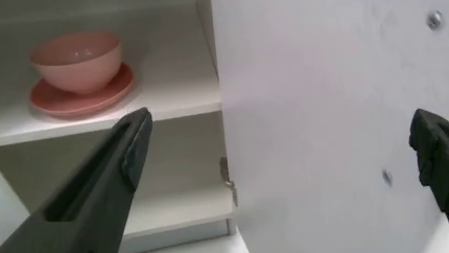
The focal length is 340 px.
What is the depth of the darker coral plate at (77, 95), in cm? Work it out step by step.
Real size ≈ 15.4 cm
Edges: (32, 105), (133, 85)
Apparent size = √((133 − 32)² + (105 − 85)²) = 103 px
Depth = focal length × real size / apparent size = 340 × 15.4 / 103 = 50.8 cm
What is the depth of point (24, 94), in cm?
56.6
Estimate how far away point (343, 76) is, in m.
0.214
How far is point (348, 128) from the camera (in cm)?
22.4
